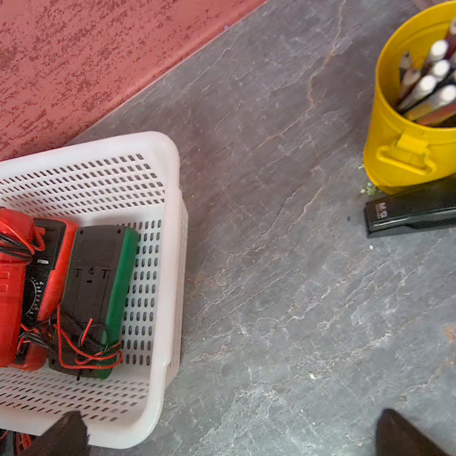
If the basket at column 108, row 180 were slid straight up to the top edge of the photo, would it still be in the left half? yes
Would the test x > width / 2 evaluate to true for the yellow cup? yes
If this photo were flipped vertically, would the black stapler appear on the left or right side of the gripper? right
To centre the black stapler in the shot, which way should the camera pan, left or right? right
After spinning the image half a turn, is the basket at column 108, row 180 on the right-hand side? yes
